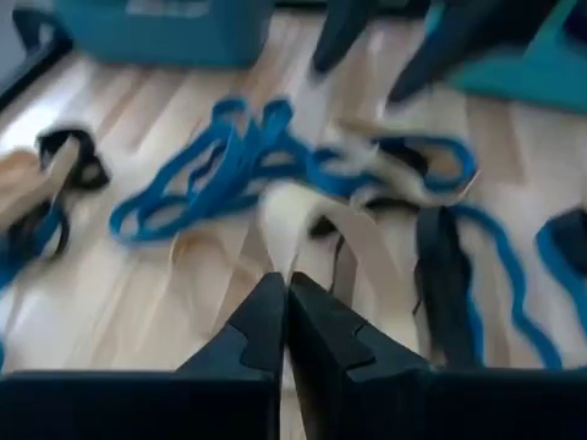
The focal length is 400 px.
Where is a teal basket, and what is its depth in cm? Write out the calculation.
Position in the image: (168, 32)
Edge pixels: (69, 33), (267, 33)
Size in the image = 267 - 69 = 198 px
Actual size ≈ 23.8 cm
Distance = focal length * actual size / size in the image = 400 * 23.8 / 198 = 48.1 cm
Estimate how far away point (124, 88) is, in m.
0.465
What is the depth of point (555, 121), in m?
0.386
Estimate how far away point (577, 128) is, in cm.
37.7
